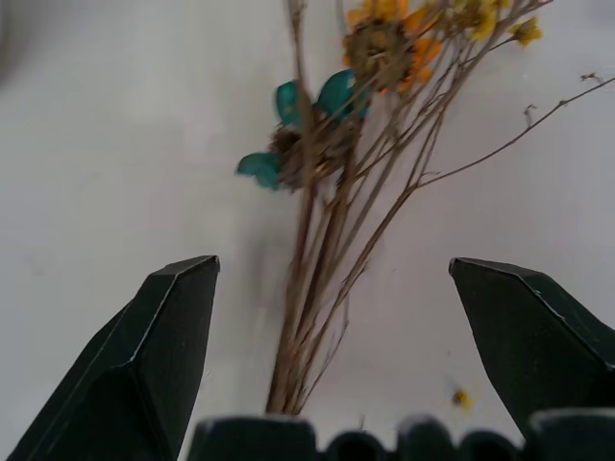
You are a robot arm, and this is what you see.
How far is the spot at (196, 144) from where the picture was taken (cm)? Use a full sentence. Seen from the camera, the spot at (196, 144) lies at a depth of 14.3 centimeters.
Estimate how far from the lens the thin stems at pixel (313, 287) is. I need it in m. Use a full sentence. The thin stems at pixel (313, 287) is at a depth of 0.138 meters.
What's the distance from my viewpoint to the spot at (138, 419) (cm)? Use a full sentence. The z-distance from the camera to the spot at (138, 419) is 6.2 centimeters.
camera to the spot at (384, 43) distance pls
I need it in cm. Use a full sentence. The estimated depth of the spot at (384, 43) from the camera is 13.1 centimeters.
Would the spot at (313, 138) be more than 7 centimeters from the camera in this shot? yep
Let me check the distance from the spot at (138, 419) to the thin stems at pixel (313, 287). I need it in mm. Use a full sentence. The distance of the spot at (138, 419) from the thin stems at pixel (313, 287) is about 83 millimeters.
